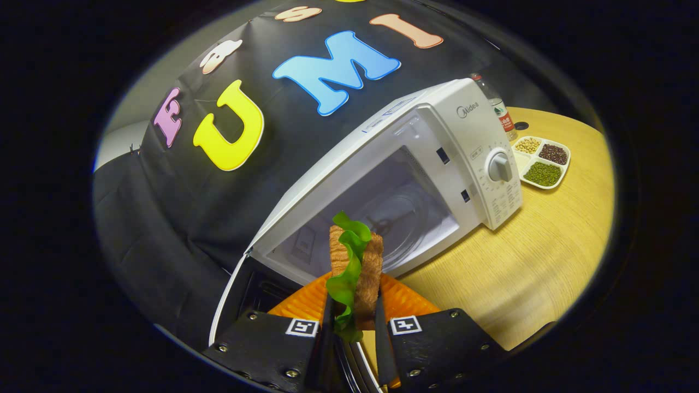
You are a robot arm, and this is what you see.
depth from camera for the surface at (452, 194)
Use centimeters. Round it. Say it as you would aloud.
twenty-one centimetres

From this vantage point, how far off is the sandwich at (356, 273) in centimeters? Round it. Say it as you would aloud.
ten centimetres

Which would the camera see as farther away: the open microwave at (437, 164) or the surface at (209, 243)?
the surface at (209, 243)

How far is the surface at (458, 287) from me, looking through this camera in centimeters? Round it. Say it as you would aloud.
nineteen centimetres

